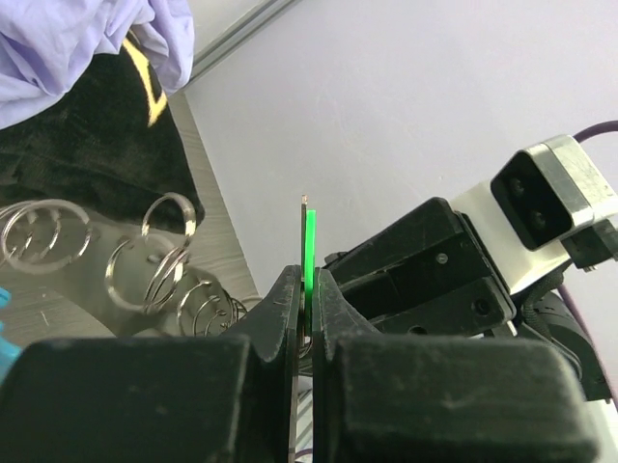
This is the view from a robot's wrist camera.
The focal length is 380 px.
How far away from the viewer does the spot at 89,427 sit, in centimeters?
3.0 centimeters
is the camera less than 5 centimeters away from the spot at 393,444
yes
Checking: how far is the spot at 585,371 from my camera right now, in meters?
0.247 meters
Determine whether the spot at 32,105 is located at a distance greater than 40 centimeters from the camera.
no
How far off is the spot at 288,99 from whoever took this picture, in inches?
29.6 inches
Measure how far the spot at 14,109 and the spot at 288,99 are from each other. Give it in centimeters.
56.3 centimeters
